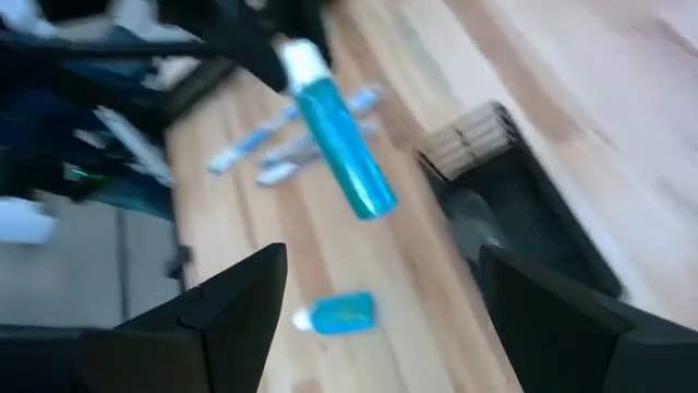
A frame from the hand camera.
If the photo were a map with north at the top, would the teal tube be north of the white cap @ x=299, y=52?
no
Does the teal tube fall short of being as close to the camera as the small blue bottle @ x=340, y=314?
no
If a printer prints this photo starting from its bottom edge, which of the teal tube or the white cap @ x=299, y=52 gets printed first?
the teal tube
